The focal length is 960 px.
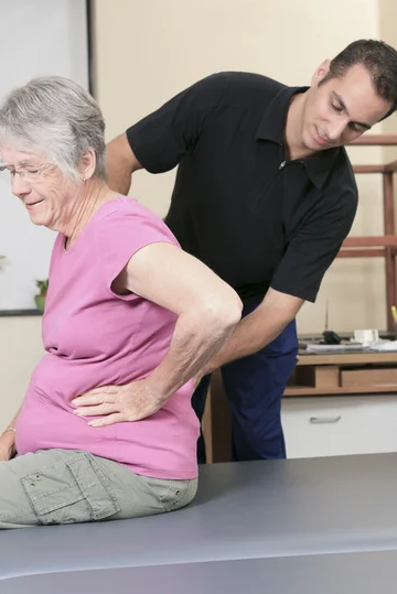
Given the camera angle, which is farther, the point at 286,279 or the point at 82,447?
the point at 286,279

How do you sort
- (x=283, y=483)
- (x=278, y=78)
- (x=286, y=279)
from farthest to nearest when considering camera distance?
(x=278, y=78) → (x=286, y=279) → (x=283, y=483)

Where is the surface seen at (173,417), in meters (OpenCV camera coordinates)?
(-0.04, 0.19, 1.54)

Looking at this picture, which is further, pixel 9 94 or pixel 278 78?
pixel 278 78

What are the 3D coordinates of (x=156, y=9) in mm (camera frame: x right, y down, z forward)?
(-168, -1141, 3800)

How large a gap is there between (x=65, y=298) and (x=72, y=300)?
3 cm

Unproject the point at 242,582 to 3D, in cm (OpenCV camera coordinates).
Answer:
(6, 40, 132)

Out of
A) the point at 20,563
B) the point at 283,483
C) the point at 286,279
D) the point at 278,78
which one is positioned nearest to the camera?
the point at 20,563

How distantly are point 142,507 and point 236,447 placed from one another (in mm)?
896

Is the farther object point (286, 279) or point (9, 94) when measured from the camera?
point (286, 279)

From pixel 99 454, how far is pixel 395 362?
1522 mm

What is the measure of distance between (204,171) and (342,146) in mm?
315

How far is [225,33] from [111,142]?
1.77 metres

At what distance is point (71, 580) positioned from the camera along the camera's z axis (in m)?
1.30

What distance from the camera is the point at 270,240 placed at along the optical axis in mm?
2171

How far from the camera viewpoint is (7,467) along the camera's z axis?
1.48 meters

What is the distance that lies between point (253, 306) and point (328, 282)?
5.50ft

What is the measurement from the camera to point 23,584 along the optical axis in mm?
1290

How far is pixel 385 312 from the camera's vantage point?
3940mm

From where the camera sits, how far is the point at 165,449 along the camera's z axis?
1.52 metres

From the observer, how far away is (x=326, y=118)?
193cm

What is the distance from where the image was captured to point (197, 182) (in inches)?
86.8

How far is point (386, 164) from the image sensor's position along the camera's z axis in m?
3.84
